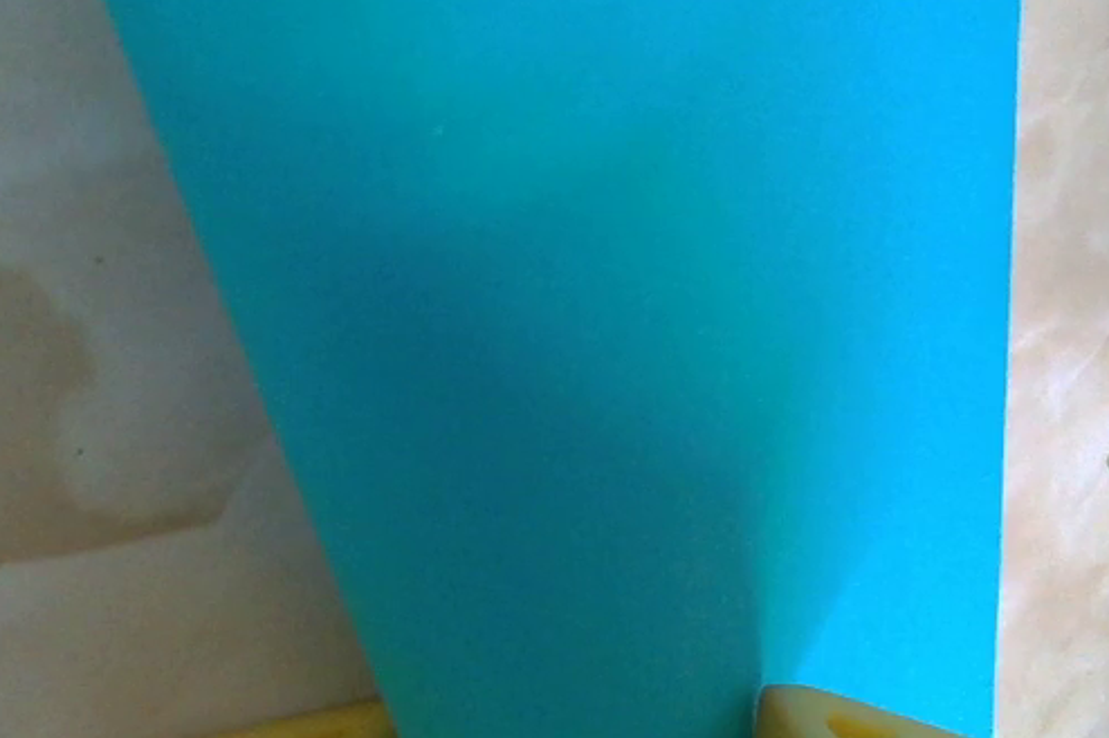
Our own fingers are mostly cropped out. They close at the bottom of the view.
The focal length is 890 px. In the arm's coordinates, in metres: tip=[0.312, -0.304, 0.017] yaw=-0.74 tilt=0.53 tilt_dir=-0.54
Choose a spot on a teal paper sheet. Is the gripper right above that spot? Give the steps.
Teal paper sheet: pixel (598, 173)
Where the gripper would land: (583, 726)
Error right in the picture ≈ 0.000 m
Error up in the picture ≈ 0.058 m
Picture right, in the arm's axes = (cos(yaw), sin(yaw)) = (cos(-0.74), sin(-0.74)) = (0.738, -0.674)
Picture up, in the arm's axes = (-sin(yaw), cos(yaw)) = (0.674, 0.738)
Move = error right × picture right + error up × picture up = 0.000 × (0.738, -0.674) + 0.058 × (0.674, 0.738) = (0.039, 0.043) m
Target = tip + move = (0.312, -0.304) + (0.039, 0.043) = (0.351, -0.261) m
Distance to move = √(0.039² + 0.043²) = 0.058 m
Lined up (within 0.02 m)? 0.058 ≥ 0.02, so no
